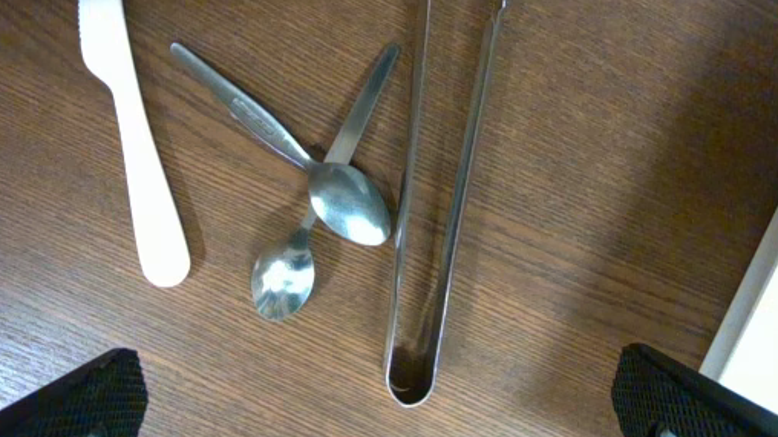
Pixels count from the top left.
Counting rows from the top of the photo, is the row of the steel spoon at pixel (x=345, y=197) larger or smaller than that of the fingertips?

The row number is smaller for the steel spoon at pixel (x=345, y=197).

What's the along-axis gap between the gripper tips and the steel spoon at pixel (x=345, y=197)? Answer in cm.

Looking down the gripper's axis, the fingertips are behind the steel spoon at pixel (x=345, y=197) by 12.8 centimetres.

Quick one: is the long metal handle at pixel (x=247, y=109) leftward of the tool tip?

Yes.

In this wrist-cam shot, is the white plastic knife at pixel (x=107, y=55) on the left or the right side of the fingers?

To reach the white plastic knife at pixel (x=107, y=55), the hand has to go left.

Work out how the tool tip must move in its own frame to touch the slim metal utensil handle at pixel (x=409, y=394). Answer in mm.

In the end effector's own frame, reaching the slim metal utensil handle at pixel (x=409, y=394) takes a move of 13 millimetres right, 111 millimetres down and 96 millimetres forward.

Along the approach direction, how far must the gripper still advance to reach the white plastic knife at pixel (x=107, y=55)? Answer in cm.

The gripper's remaining advance to be level with the white plastic knife at pixel (x=107, y=55) is 16.1 centimetres.

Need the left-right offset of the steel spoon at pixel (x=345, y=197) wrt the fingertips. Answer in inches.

The arm's lateral step to align the jaws with the steel spoon at pixel (x=345, y=197) is 0.6 inches left.

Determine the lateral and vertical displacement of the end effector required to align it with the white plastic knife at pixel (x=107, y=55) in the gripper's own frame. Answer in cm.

To center the white plastic knife at pixel (x=107, y=55) on the tool axis, the gripper moves 12.6 centimetres left and 3.1 centimetres up.

